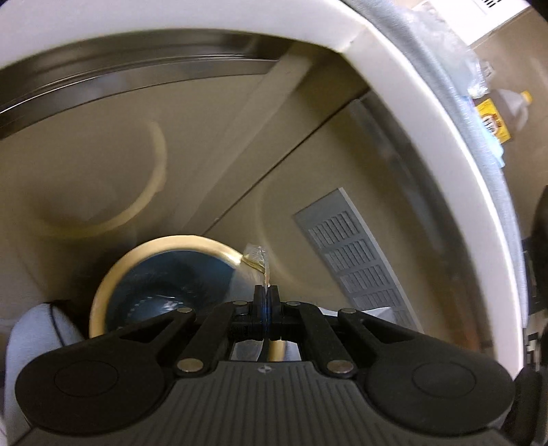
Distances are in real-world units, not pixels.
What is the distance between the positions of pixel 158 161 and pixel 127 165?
1.32 inches

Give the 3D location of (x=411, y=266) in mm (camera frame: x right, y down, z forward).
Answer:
(156, 39, 245)

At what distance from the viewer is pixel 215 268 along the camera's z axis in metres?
0.405

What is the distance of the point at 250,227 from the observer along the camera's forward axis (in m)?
0.385

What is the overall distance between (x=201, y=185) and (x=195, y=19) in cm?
28.3

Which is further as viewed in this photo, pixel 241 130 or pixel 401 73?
pixel 241 130

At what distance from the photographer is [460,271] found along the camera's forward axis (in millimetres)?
205

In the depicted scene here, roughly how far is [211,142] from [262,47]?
116 millimetres

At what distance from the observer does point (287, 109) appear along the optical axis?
25.0cm

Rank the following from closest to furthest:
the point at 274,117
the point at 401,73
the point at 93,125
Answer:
1. the point at 93,125
2. the point at 401,73
3. the point at 274,117

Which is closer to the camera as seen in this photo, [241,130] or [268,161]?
[241,130]

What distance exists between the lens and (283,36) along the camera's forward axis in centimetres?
11.5

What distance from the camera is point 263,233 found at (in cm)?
37.2

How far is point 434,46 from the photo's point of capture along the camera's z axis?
13.6 cm

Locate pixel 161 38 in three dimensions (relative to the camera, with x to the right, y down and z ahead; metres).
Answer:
(-0.043, -0.077, 0.076)

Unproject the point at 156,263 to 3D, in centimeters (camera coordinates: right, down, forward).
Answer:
(-16.5, 5.1, 35.6)

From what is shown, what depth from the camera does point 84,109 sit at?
0.269 ft

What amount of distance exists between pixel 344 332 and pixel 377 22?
22.4 cm

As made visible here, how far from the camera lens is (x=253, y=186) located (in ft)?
1.108

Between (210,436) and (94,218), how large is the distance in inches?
8.16

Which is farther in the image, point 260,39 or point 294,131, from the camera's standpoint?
point 294,131

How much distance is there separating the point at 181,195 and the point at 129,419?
30.5 centimetres

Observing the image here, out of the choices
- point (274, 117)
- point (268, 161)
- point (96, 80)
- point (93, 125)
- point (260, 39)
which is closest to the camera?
point (96, 80)
